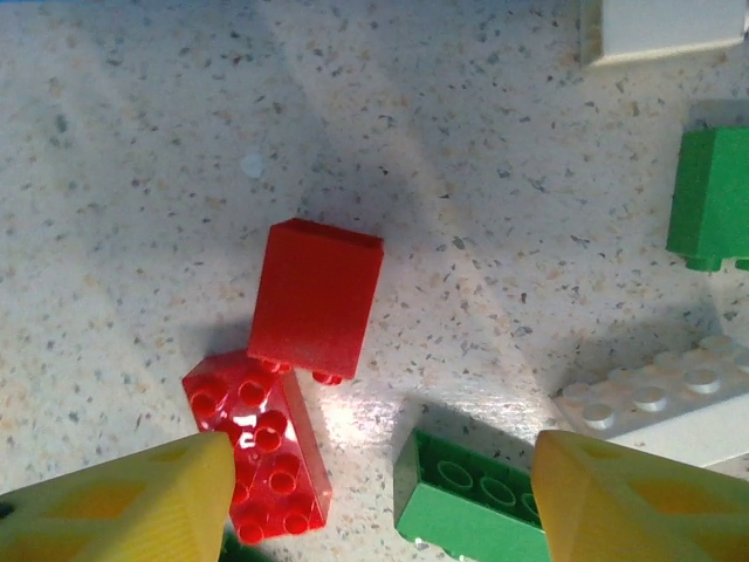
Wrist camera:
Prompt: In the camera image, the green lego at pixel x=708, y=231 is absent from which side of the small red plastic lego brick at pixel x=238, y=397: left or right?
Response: Left.

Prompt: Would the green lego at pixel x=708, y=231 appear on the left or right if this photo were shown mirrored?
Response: Left.

